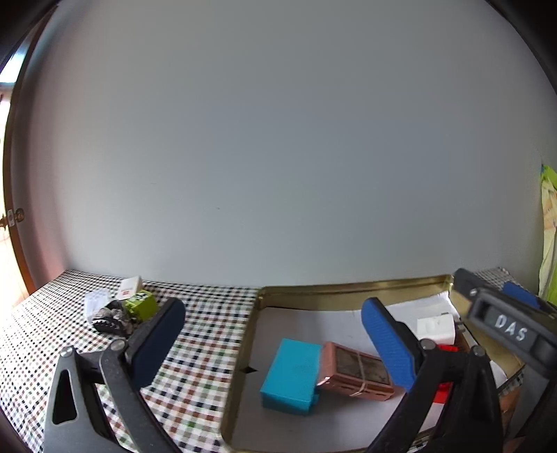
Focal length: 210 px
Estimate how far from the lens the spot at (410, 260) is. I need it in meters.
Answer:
Its depth is about 0.324 m.
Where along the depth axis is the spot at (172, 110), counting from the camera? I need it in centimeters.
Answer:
Close to 28.2 cm.
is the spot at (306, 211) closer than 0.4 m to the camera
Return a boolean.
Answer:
True
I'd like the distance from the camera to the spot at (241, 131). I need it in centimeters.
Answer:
28.8 cm from the camera.
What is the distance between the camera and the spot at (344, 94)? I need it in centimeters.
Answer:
I'd say 25.2 cm.
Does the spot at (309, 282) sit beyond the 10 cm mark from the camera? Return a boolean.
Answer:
True
